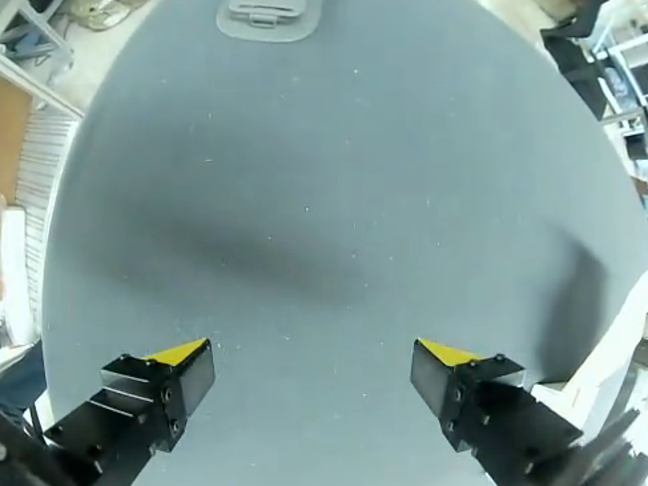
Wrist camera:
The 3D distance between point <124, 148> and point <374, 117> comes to 18.4 cm.
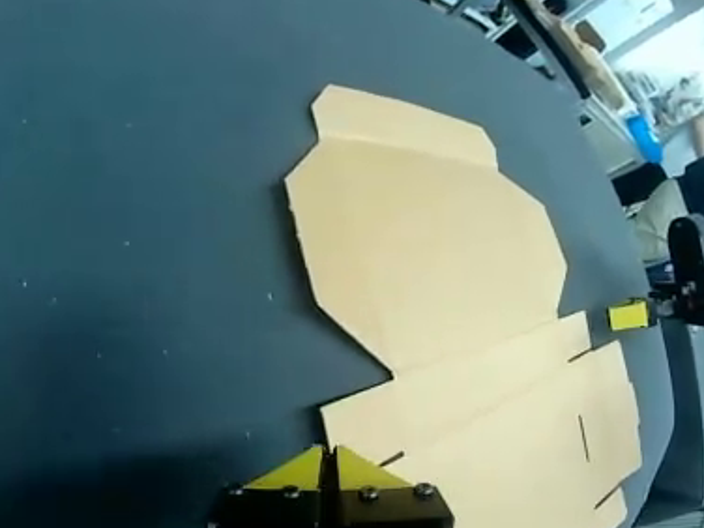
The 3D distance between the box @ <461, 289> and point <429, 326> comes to 4.2 cm.
